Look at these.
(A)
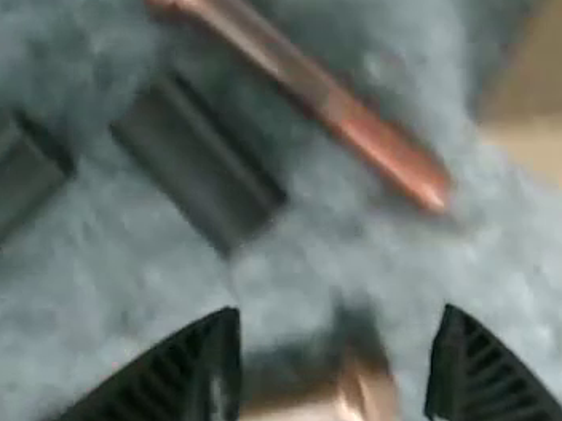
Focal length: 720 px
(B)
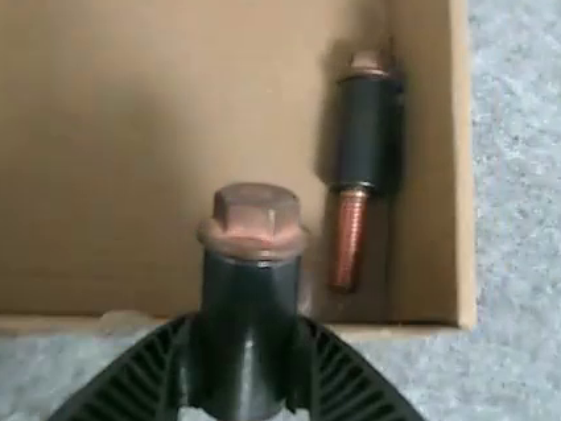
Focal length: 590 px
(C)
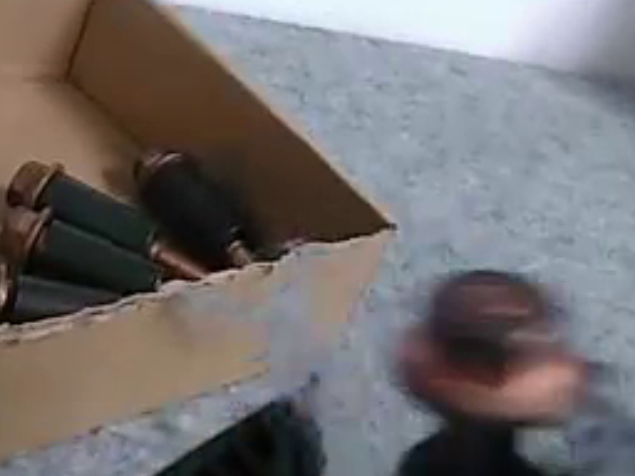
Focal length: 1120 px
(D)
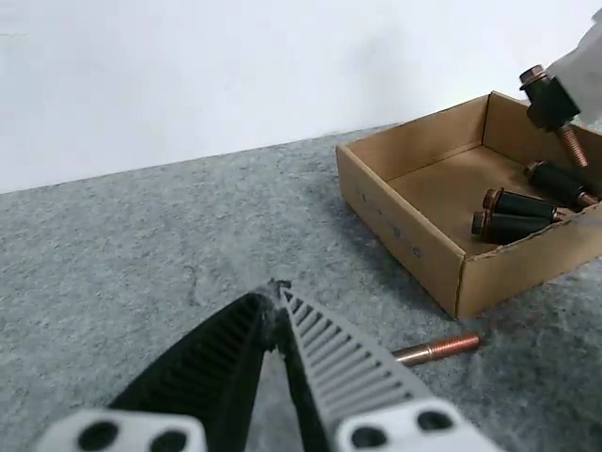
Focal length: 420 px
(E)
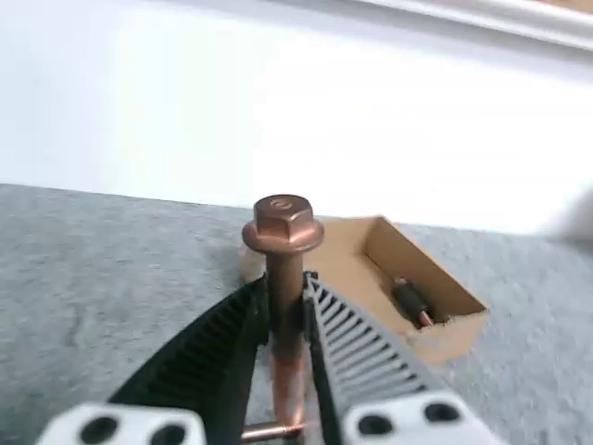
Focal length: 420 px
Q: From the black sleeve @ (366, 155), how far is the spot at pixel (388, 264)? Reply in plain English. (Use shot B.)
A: Just about 3.7 cm.
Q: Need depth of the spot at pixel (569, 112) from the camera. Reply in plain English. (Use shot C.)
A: Roughly 57.3 cm from the viewpoint.
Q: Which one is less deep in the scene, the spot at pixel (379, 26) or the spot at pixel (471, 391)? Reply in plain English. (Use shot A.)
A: The spot at pixel (471, 391) is nearer the lens.
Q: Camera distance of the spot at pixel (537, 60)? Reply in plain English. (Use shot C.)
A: I'd say 60.9 cm.
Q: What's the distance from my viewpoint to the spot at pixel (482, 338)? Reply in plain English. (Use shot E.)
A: Maybe 37.1 cm.
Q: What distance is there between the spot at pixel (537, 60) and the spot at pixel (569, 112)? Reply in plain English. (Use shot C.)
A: The distance is about 5.0 cm.
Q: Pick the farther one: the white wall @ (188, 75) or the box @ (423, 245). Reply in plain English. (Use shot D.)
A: Probably the white wall.
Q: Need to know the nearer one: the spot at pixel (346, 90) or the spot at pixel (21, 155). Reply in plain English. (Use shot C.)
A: It looks like the spot at pixel (21, 155) is nearer.
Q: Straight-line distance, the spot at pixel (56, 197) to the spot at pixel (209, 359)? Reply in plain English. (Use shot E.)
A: That's roughly 39.9 cm.
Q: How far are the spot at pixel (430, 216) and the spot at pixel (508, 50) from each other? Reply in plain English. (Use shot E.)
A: That's roughly 20.6 cm.
